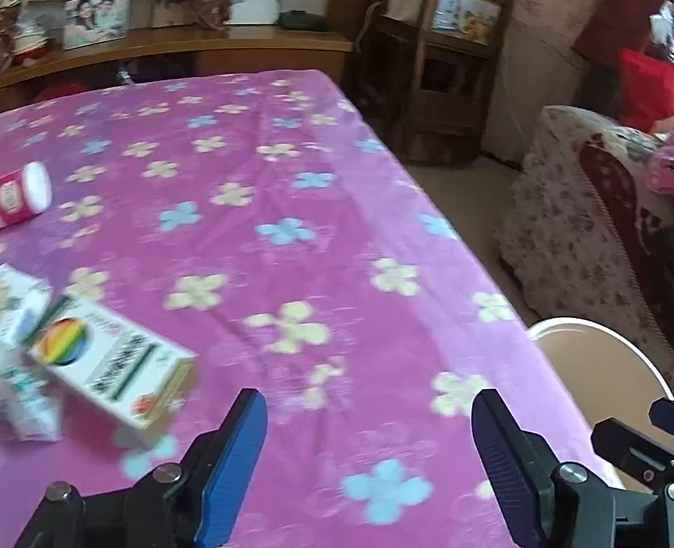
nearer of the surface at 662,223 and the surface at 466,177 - the surface at 662,223
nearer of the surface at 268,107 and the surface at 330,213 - the surface at 330,213
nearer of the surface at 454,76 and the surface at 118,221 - the surface at 118,221
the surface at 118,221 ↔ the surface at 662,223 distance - 804 millimeters
